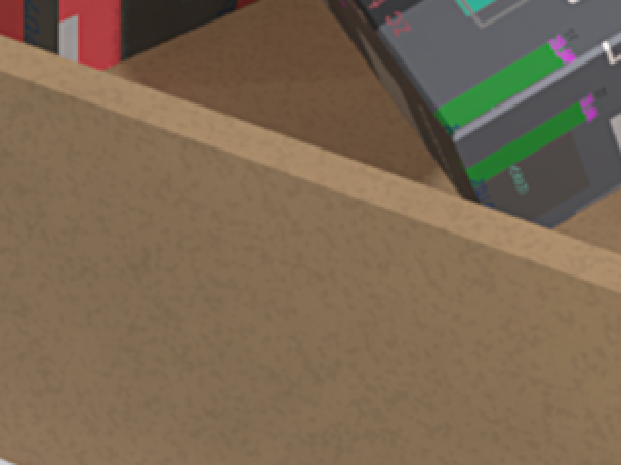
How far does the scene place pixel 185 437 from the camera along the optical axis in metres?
0.48

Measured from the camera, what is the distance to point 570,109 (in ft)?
1.59

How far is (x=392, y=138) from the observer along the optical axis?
57.9cm

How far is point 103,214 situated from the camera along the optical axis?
469 millimetres

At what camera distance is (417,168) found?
572 mm
